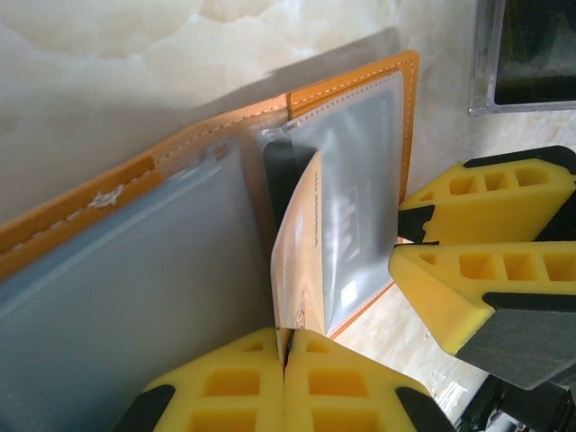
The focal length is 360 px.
> Report the depth value at the point at 519,48. Report lengths in centimetres.
15.8
> From where this photo was taken, how far away is the point at 396,22 (centimetres)?
12.2
> distance camera the point at 275,338
Report lengths in centimetres.
8.4
> What's the camera's distance to the point at 417,91 (centimetres)?
14.4
> Could you work out the distance between the point at 519,48 and the point at 396,22 (centimetres)?
7.7
